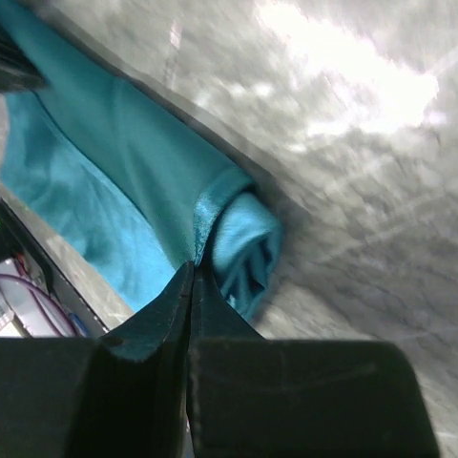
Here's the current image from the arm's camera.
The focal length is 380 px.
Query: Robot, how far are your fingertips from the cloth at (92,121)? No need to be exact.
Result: Straight-line range from the fingertips to the cloth at (92,121): 9 cm.
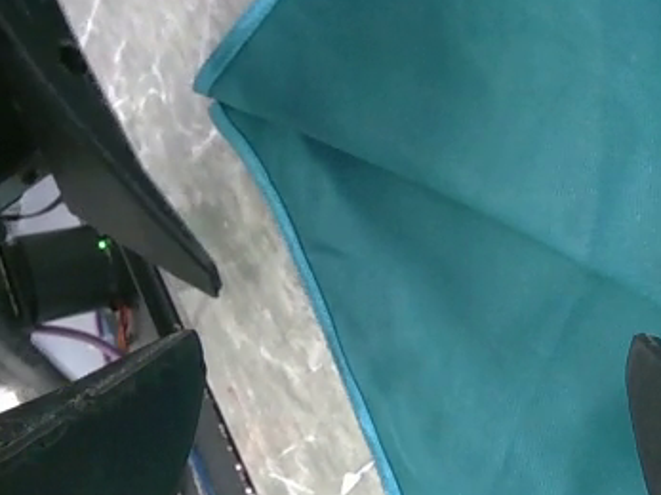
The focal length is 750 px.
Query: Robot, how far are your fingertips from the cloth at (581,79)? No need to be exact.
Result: Straight-line range from the fingertips to the cloth at (581,79): 9 cm.
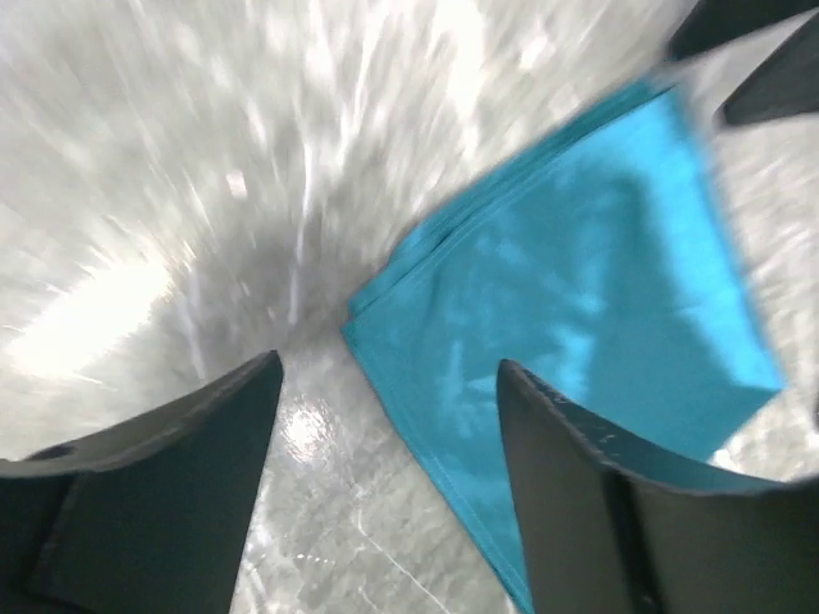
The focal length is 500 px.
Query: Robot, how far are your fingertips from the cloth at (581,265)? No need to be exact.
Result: Straight-line range from the fingertips to the cloth at (581,265): 19 cm.
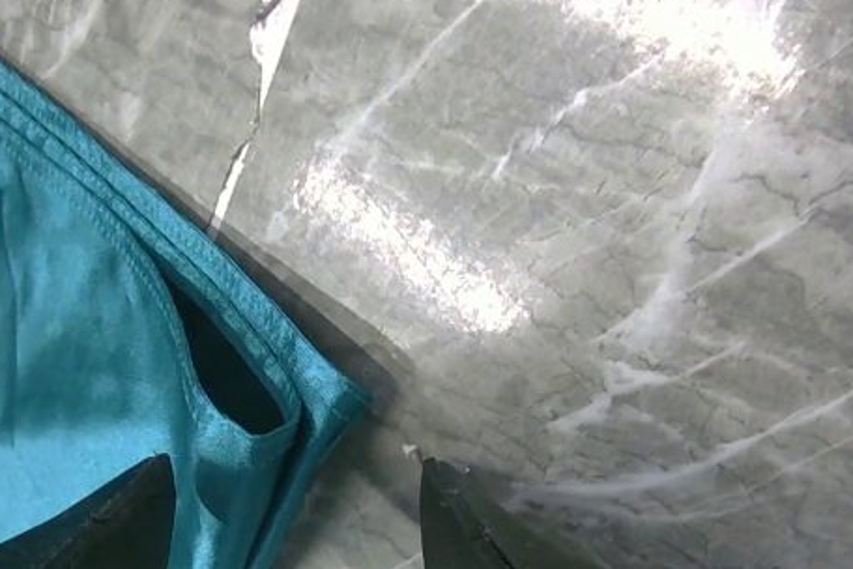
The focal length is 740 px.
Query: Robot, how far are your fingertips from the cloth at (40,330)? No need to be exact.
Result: Straight-line range from the fingertips to the cloth at (40,330): 12 cm.
